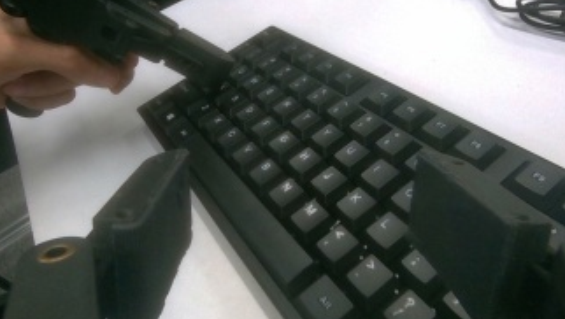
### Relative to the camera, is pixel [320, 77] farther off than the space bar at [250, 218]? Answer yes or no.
Yes

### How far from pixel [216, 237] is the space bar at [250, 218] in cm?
Around 3.0 centimetres, point to point.

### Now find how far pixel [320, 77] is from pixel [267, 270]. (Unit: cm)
roughly 13.0 centimetres

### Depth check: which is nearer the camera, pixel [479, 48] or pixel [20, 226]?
I'd say pixel [479, 48].

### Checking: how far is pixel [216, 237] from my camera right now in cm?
Pixel [216, 237] sits about 20.2 centimetres away.

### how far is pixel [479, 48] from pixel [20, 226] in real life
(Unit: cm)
134.3 centimetres

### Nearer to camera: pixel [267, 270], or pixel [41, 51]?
Pixel [267, 270] is nearer.

